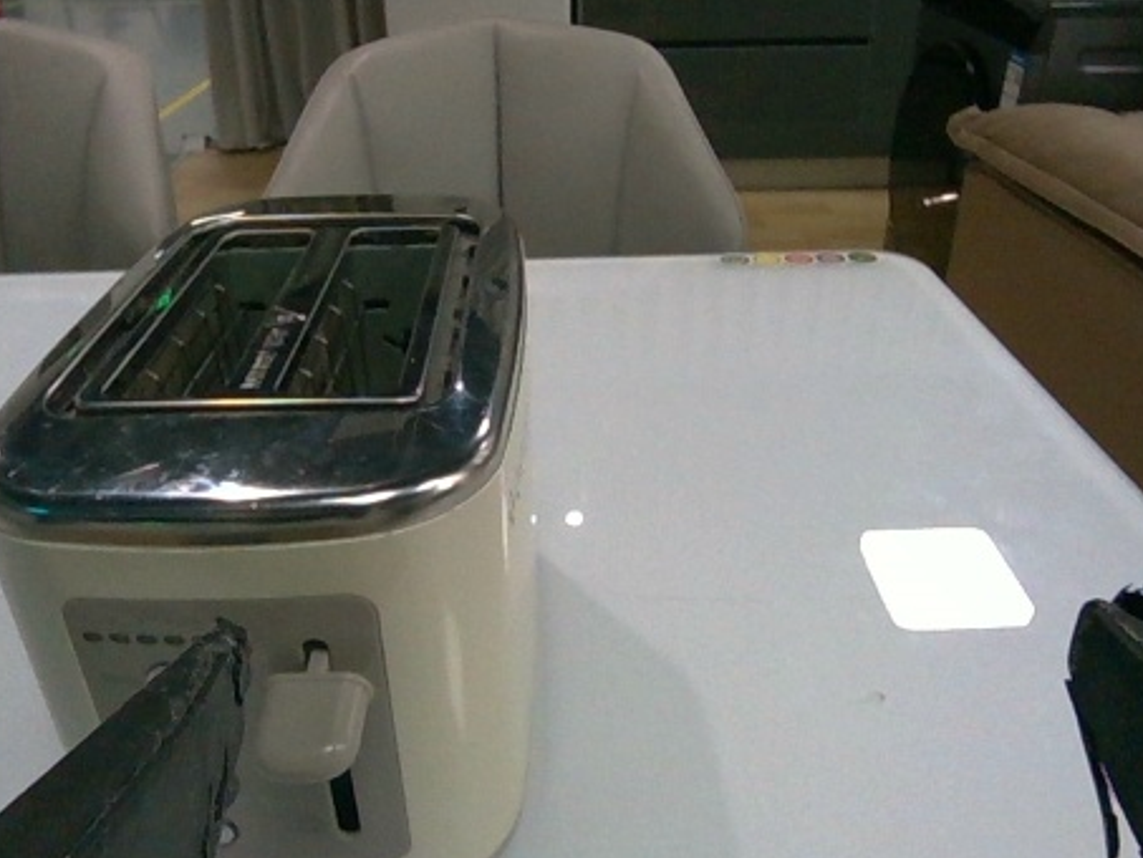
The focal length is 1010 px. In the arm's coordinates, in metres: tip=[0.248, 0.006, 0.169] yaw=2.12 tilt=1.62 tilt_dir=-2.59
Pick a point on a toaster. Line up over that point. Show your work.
Toaster: pixel (268, 553)
Where the gripper would land: below the image
Error right in the image ≈ -0.079 m
Error up in the image ≈ 0.132 m
Image right, in the arm's axes = (cos(yaw), sin(yaw)) = (cos(2.12), sin(2.12)) = (-0.522, 0.853)
Image up, in the arm's axes = (-sin(yaw), cos(yaw)) = (-0.853, -0.522)
Move = error right · image right + error up · image up = -0.079 · (-0.522, 0.853) + 0.132 · (-0.853, -0.522) = (-0.071, -0.136) m
Target = tip + move = (0.248, 0.006) + (-0.071, -0.136) = (0.177, -0.130) m
Length of the move = √((-0.071)² + (-0.136)²) = 0.153 m
Lined up before the move (within 0.02 m)? 0.153 ≥ 0.02, so no
